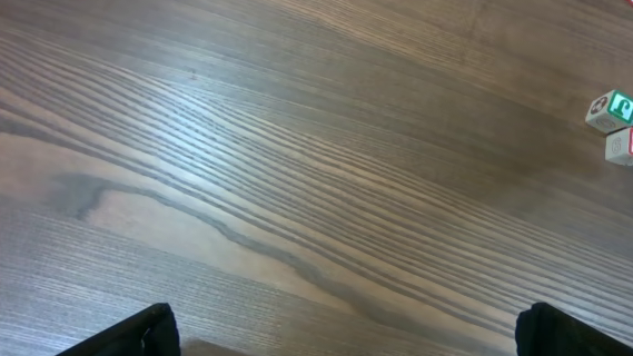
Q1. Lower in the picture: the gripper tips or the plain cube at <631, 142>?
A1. The gripper tips.

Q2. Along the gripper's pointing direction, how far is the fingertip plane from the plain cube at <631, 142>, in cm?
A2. 27.8 centimetres.

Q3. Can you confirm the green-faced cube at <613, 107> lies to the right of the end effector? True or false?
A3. True.

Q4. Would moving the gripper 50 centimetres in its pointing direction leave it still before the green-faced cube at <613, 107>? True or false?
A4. False.

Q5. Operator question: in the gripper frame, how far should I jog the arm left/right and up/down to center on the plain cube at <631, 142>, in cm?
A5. 28.0 centimetres right, 3.9 centimetres down.

